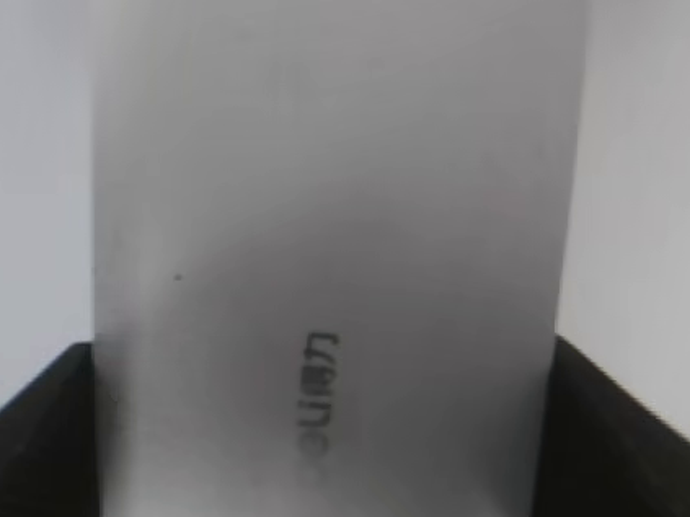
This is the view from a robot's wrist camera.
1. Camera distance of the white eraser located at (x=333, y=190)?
approx. 10.4 centimeters
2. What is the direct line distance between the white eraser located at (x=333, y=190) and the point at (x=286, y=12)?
approx. 2.3 centimeters
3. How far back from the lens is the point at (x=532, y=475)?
approx. 11.3 centimeters
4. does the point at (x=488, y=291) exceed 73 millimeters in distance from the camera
yes
